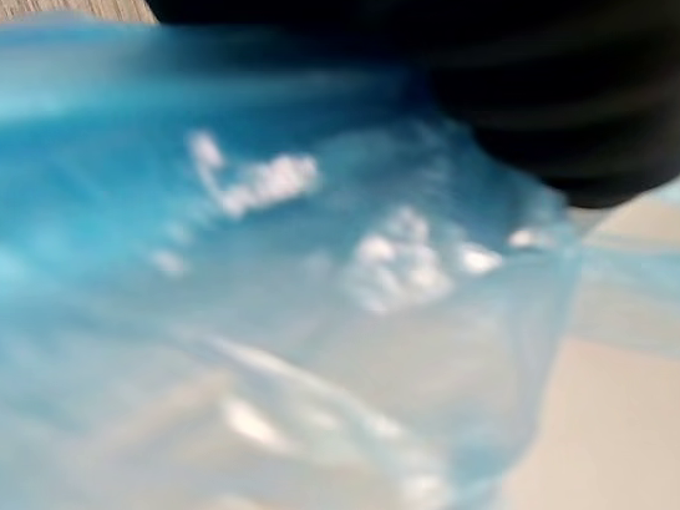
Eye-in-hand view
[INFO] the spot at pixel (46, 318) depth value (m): 0.127
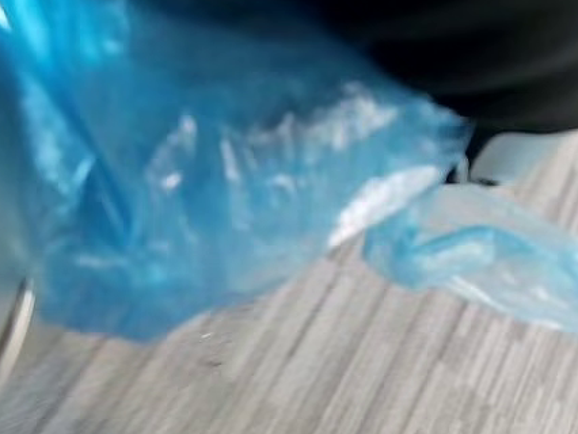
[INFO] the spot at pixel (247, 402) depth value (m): 0.697
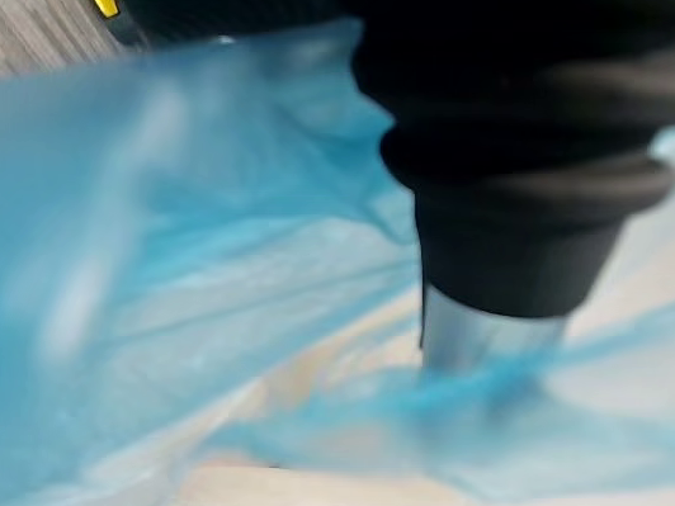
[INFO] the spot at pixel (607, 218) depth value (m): 0.122
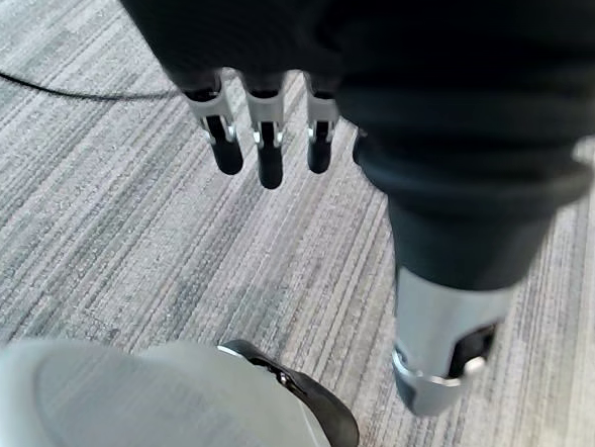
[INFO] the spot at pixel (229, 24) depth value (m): 0.064
